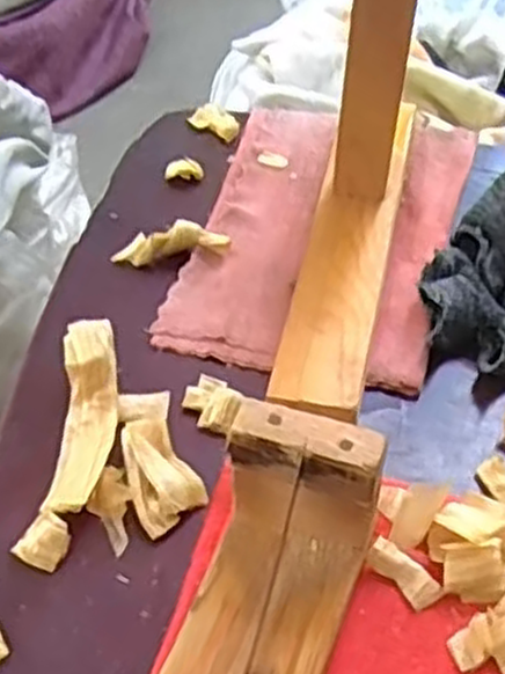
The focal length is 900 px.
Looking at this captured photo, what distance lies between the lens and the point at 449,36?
0.831 metres

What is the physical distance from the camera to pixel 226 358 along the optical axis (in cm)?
48.7

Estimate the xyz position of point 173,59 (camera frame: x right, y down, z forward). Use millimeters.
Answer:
(-125, -444, 1536)

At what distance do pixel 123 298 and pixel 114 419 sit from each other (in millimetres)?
92

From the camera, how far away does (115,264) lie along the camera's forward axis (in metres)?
0.541

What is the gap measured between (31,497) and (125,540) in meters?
0.050

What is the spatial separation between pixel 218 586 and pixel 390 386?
151mm

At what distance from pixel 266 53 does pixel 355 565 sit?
0.533 metres

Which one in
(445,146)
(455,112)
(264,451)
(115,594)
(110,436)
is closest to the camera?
(264,451)

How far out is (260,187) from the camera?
586 mm

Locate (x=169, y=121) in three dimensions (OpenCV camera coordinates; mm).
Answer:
(-54, -143, 632)

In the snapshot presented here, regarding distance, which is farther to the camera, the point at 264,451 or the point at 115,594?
the point at 115,594

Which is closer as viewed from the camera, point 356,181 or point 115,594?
point 115,594

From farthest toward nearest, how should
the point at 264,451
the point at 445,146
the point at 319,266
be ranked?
the point at 445,146 > the point at 319,266 > the point at 264,451

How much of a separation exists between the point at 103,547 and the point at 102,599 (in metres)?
0.026

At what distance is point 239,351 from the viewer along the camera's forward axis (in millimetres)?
490

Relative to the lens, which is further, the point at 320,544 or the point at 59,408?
the point at 59,408

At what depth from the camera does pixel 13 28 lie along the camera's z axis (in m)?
1.418

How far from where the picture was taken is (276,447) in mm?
350

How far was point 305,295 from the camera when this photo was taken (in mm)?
494

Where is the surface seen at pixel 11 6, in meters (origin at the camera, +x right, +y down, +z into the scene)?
(-0.359, -0.492, 1.459)

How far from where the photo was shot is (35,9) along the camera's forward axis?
1459 millimetres

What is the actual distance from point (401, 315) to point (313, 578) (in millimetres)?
181
